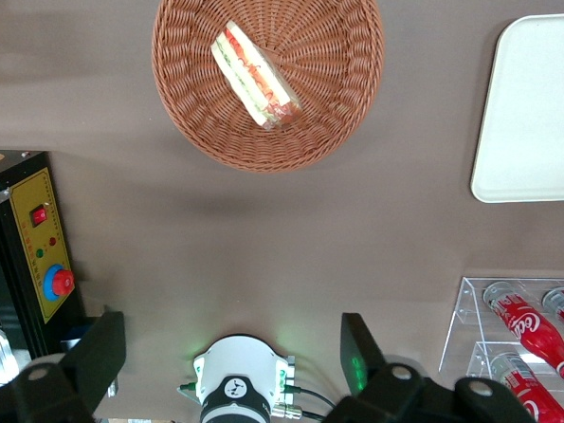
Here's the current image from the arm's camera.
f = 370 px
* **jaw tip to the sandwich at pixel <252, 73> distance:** 13 inches
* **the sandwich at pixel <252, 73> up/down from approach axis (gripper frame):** 6 inches up
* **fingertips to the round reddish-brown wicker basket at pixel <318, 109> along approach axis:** 15 inches
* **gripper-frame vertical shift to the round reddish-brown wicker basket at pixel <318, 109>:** 5 inches up
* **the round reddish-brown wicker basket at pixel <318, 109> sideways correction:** 4 inches right
